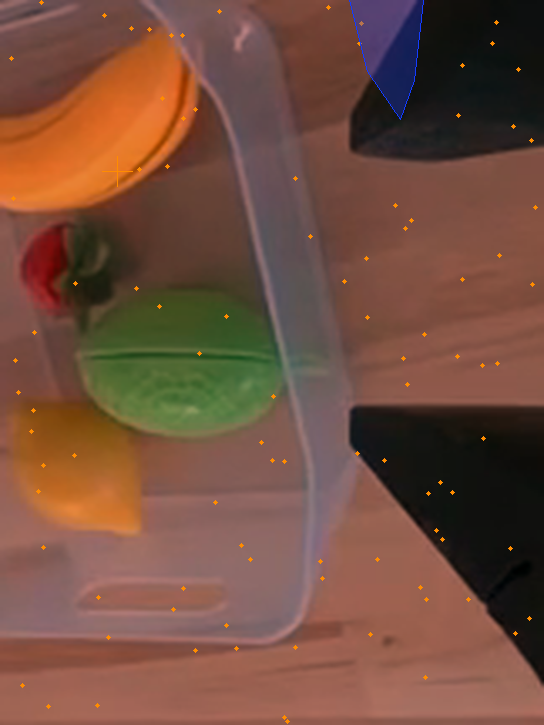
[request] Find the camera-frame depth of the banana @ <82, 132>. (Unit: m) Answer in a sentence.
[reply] Its depth is about 0.333 meters.
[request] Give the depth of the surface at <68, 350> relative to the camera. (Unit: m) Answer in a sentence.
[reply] That's 0.412 meters.
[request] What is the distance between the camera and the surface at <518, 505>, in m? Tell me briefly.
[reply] Roughly 0.071 meters.
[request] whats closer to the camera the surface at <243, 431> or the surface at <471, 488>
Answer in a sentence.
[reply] The closer one is the surface at <471, 488>.
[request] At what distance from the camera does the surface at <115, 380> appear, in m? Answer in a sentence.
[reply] It's about 0.352 meters away.
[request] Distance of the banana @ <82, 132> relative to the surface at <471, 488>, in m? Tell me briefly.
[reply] 0.278 meters or so.
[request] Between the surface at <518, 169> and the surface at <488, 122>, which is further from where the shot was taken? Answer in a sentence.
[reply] I'd go with the surface at <518, 169>.
